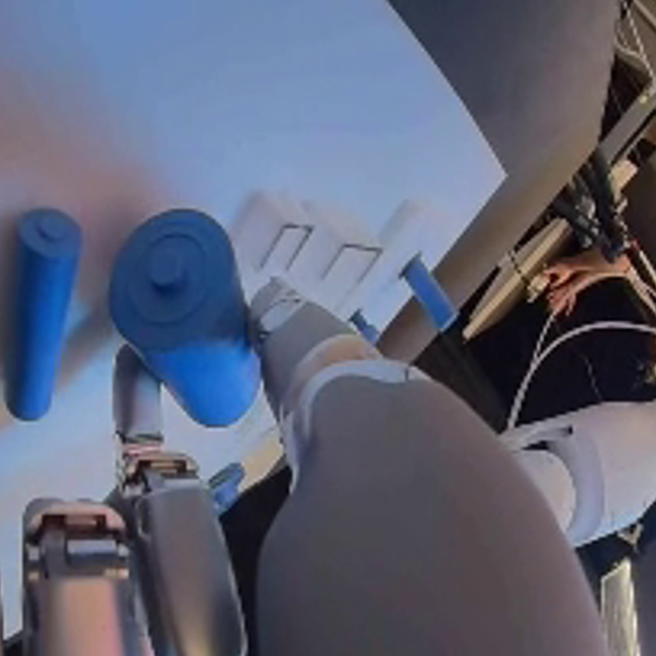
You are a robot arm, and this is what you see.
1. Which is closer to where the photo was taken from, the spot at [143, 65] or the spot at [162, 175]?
The spot at [143, 65]
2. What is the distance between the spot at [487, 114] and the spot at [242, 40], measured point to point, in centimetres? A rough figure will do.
20 centimetres
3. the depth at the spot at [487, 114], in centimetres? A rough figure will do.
26 centimetres
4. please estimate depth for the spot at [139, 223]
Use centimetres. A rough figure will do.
11 centimetres
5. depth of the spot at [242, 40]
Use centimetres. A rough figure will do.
10 centimetres
